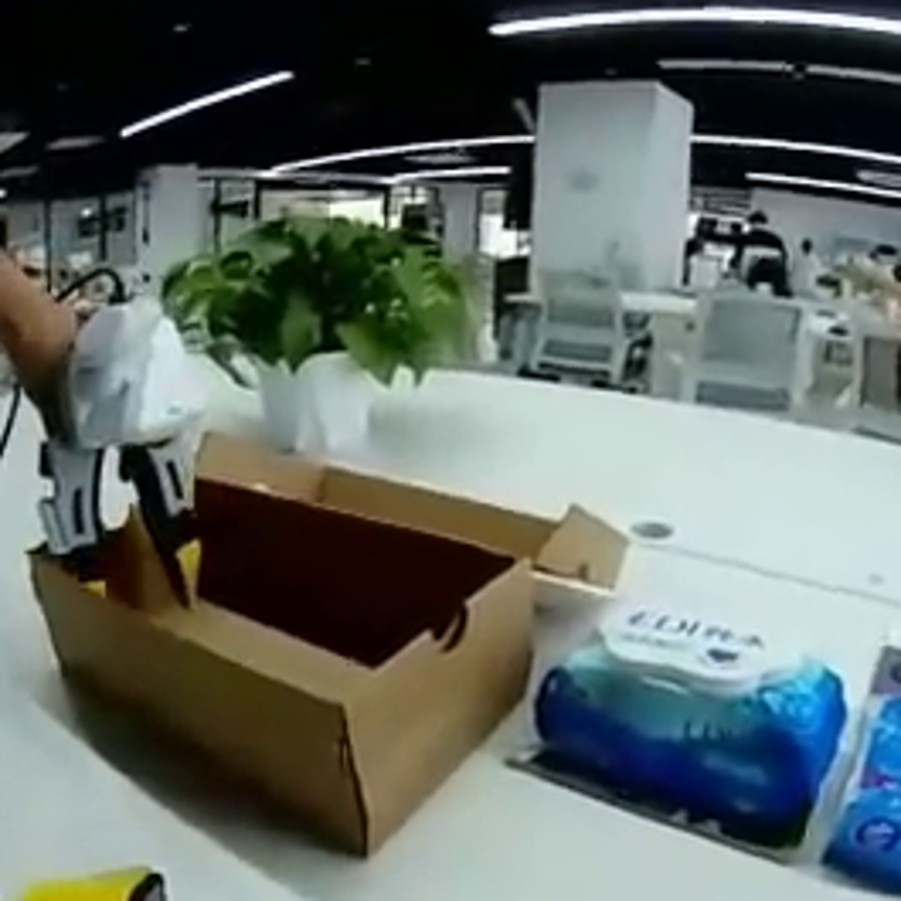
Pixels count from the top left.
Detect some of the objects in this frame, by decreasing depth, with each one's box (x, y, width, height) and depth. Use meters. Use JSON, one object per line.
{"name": "white office chair", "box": [527, 272, 109, 116], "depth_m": 3.494}
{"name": "white office chair", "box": [680, 292, 133, 126], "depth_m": 2.723}
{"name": "green potted plant", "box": [163, 218, 310, 238], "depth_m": 0.705}
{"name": "open cardboard box", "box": [31, 435, 595, 422], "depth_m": 0.456}
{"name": "blue plastic package", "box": [534, 609, 313, 238], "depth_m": 0.321}

